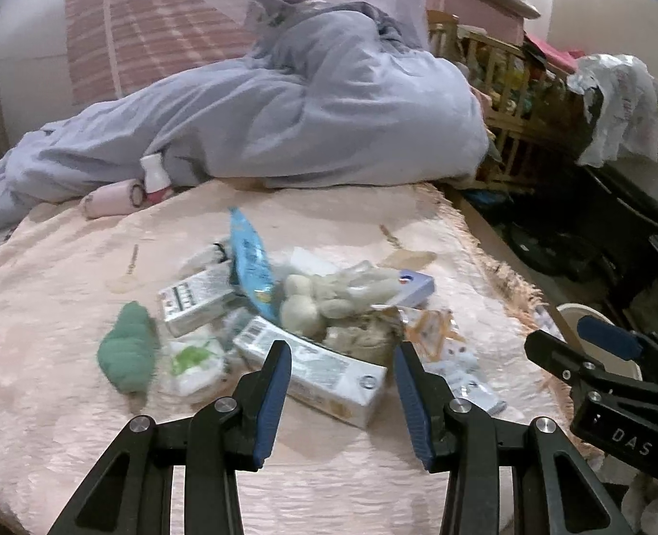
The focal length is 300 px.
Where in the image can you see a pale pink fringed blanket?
(56, 374)

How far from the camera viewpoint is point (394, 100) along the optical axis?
1.132 feet

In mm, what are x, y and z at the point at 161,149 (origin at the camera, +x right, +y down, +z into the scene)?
(-290, -205, 425)

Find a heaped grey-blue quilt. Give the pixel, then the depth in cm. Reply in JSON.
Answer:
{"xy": [297, 108], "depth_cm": 37.1}

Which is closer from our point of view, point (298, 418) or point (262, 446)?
point (262, 446)

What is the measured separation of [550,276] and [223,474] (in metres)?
1.356

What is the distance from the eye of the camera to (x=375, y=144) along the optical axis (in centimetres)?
36.5

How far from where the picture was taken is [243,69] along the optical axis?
448 mm

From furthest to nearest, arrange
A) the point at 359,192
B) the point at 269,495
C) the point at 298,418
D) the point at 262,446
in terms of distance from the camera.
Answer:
the point at 359,192 > the point at 298,418 > the point at 269,495 > the point at 262,446

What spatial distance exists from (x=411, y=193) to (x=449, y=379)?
0.973 ft

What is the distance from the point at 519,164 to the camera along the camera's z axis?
1.029 metres

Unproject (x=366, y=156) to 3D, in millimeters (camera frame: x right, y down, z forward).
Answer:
(49, -150, 378)

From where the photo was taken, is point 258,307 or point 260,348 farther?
point 258,307

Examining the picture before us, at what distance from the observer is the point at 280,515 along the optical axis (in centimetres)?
15.6

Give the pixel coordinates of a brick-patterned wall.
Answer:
(153, 22)

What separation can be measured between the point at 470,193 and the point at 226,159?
3.359 ft

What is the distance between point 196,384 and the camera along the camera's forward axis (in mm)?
227

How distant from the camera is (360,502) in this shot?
0.162 metres

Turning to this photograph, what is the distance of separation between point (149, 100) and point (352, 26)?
0.387 m

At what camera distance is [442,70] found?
39.5cm
